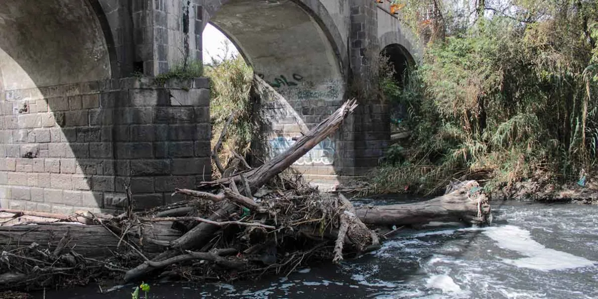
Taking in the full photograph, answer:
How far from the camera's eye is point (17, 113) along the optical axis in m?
10.2

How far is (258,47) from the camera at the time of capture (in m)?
14.9

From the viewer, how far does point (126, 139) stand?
843 centimetres

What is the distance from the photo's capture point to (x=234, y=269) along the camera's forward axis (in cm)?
584

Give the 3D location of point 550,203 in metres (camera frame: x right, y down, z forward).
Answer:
(5.28, 1.13, 11.07)

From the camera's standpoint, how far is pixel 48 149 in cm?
970

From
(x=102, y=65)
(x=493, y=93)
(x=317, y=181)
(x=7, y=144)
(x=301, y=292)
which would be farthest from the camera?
(x=317, y=181)

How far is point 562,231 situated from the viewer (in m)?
8.24

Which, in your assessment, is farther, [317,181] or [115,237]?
[317,181]

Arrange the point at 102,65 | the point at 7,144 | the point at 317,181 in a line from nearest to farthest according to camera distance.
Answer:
the point at 102,65, the point at 7,144, the point at 317,181

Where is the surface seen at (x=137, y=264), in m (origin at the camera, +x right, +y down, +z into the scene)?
(-1.79, 1.28, 5.87)

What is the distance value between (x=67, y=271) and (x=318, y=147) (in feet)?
34.0

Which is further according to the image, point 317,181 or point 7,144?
point 317,181

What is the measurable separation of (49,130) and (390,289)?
7.12 meters

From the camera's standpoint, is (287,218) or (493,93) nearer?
(287,218)

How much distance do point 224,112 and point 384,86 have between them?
16.0ft

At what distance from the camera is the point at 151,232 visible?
19.8 feet

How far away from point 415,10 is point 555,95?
4.65m

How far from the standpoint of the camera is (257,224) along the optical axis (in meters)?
5.64

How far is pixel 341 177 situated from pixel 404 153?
193 centimetres

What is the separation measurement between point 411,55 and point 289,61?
23.2ft

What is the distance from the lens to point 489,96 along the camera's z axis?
1272 centimetres

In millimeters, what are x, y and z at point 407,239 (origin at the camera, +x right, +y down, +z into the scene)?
(1605, 1333, 7781)
